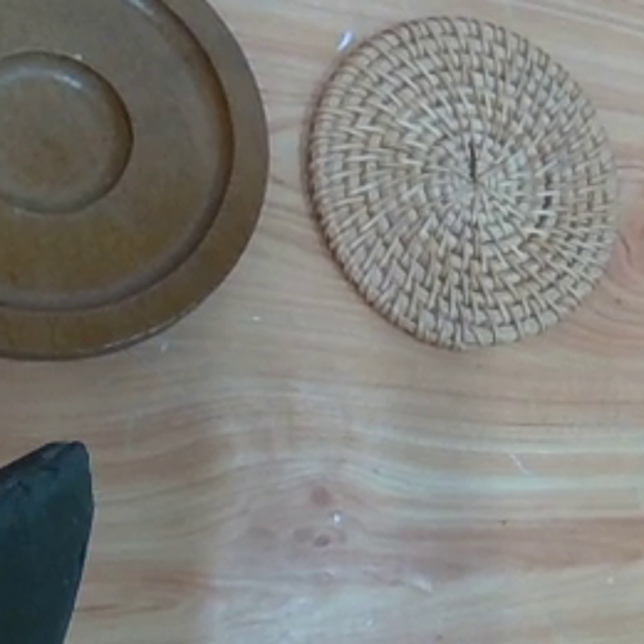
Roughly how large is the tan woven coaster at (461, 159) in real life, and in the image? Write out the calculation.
Real span ≈ 9.6 cm
Opposite edges: (388, 30), (537, 329)
Span in pixels = √((537 - 388)² + (329 - 30)²) = 334 px
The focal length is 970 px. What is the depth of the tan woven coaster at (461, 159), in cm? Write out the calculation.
Depth = focal length · real span / span in pixels = 970 · 9.6 / 334 = 27.9 cm
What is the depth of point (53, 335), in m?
0.223
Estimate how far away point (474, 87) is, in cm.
28.4
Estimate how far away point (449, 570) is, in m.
0.265
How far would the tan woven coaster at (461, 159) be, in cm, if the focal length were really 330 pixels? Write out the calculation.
Depth = focal length · real span / span in pixels = 330 · 9.6 / 334 = 9.5 cm
